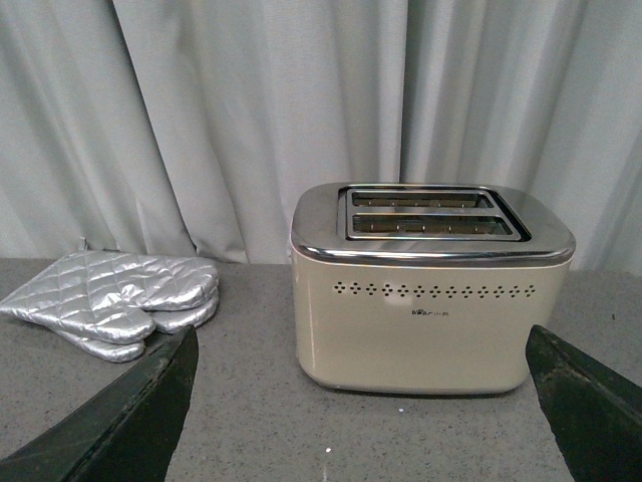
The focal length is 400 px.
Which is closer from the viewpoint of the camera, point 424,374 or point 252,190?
point 424,374

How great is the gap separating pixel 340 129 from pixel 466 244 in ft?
0.84

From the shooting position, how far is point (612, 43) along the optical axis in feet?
1.55

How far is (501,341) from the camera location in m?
0.36

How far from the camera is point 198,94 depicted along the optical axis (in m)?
0.51

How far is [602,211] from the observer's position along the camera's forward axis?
1.822 ft

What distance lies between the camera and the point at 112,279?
53.5 centimetres

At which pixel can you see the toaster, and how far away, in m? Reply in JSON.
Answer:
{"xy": [431, 291], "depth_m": 0.331}

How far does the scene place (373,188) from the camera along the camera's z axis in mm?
429

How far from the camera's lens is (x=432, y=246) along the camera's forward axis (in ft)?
1.06

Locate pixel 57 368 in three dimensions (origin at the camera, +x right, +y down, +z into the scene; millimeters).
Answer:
(-302, 140, 453)

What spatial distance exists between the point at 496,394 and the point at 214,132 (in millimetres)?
468

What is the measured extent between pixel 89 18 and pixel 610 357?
2.331 feet

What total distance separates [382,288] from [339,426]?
15.2 cm

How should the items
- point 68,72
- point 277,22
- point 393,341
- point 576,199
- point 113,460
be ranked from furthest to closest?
point 576,199 → point 68,72 → point 277,22 → point 393,341 → point 113,460

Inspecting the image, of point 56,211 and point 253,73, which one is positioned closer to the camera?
point 253,73

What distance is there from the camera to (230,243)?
0.62m

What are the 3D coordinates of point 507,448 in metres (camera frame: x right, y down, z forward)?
(0.171, 0.186, 0.363)
